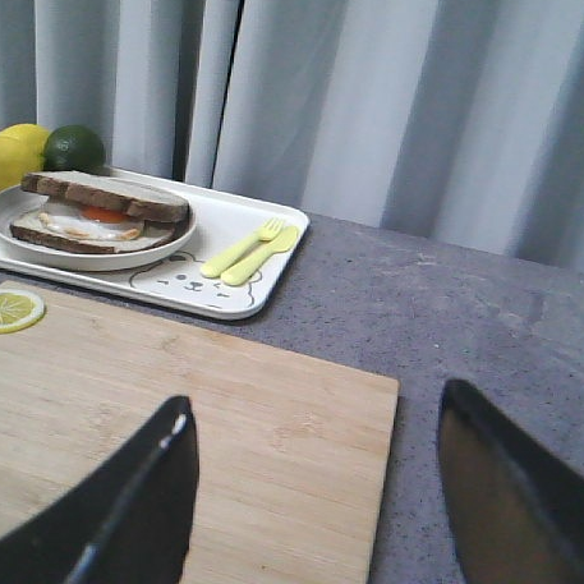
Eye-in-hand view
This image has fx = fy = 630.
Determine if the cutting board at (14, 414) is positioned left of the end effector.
yes
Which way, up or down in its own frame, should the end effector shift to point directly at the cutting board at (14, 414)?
down
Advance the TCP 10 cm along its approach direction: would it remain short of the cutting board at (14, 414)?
yes
